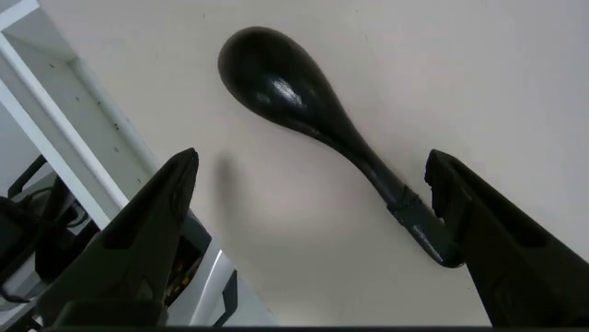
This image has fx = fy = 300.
How far into the scene is the point at (67, 112), counting from the camera? A rough figure will do.
42 cm.

What distance is the point at (510, 15) from the camera at? A rough figure will do.
14 cm.

Find the distance between the point at (517, 53) and the point at (264, 143). A rough figure will do.
13 cm.

Can you tell how far the point at (517, 53) is from the camera? A rough figure will do.
14 cm.

Less than 30 cm from the camera: is that where the point at (407, 296) is? Return a boolean.
True

